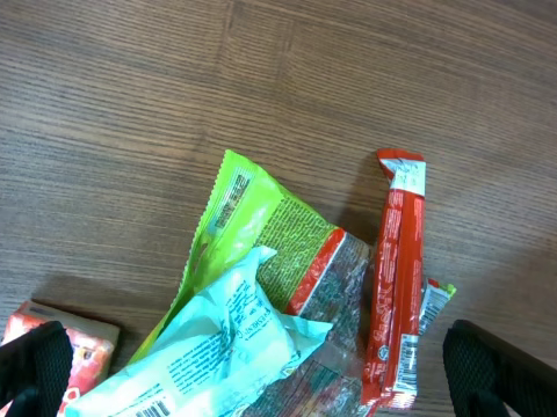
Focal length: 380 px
1. Forward gap along the gripper's axis between gripper tips and the green packet? Report lengths in cm.
roughly 11.7 centimeters
2. What's the lateral misalignment of the green packet relative to the jaws? Report lengths in cm.
0.2 centimeters left
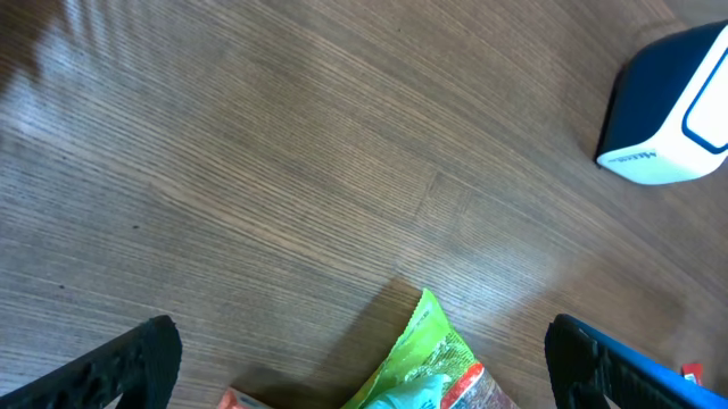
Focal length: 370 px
3. Forward gap along the gripper's axis between gripper tips and the green packet? Report lengths in cm.
roughly 12.0 centimeters
4. What's the lateral misalignment of the green packet relative to the jaws? Report lengths in cm.
4.8 centimeters right
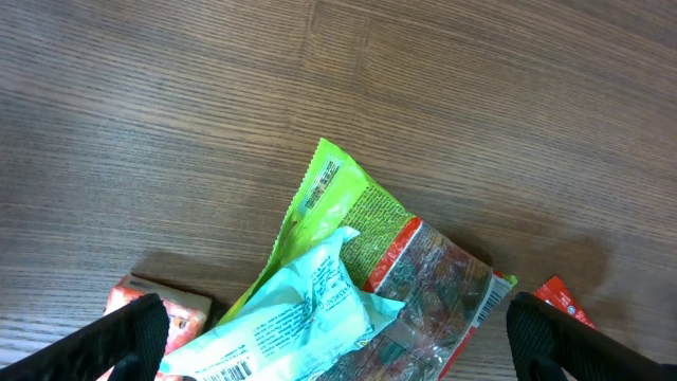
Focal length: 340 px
5. Forward gap along the gripper's axis between gripper tips and the pale teal pouch? Report lengths in cm.
roughly 6.1 centimeters
6. What's the lateral misalignment of the pale teal pouch relative to the jaws? Report lengths in cm.
1.5 centimeters left
